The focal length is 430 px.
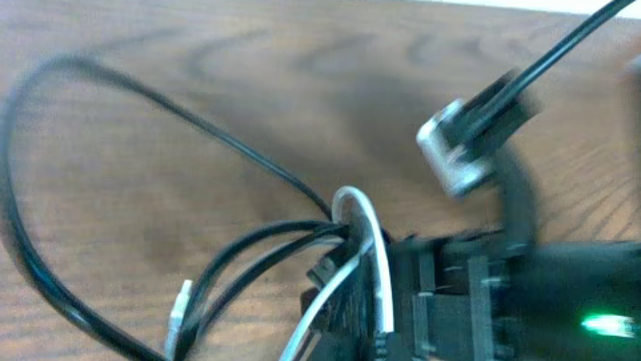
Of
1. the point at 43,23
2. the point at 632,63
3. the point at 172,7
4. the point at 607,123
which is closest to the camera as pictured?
the point at 43,23

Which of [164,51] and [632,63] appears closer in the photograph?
[164,51]

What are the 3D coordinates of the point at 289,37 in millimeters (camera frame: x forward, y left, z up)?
(455, 30, 145)

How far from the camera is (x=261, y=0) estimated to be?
18.22 inches

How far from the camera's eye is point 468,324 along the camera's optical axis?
15.0 centimetres

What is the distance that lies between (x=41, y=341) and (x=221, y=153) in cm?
18.4

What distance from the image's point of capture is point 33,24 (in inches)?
14.98

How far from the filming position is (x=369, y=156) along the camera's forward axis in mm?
424

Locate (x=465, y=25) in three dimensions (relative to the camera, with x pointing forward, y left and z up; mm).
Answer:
(549, -187, 198)

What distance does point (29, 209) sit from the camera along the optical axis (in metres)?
0.322

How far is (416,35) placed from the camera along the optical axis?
1.683 feet

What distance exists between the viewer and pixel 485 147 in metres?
0.180

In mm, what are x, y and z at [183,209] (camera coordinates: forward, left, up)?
(352, 107, -24)

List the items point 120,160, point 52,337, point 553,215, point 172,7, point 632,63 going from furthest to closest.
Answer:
point 632,63, point 553,215, point 172,7, point 120,160, point 52,337

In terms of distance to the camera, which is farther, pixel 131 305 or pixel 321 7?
pixel 321 7

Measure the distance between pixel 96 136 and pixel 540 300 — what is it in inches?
13.25

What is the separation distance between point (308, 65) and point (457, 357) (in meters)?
0.351

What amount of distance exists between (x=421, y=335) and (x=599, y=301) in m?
0.065

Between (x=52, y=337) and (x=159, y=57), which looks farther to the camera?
(x=159, y=57)

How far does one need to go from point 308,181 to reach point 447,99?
0.667ft

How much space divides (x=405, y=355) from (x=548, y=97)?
56.2 centimetres

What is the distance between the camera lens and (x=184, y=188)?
1.179ft

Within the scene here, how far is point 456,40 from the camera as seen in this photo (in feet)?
1.744
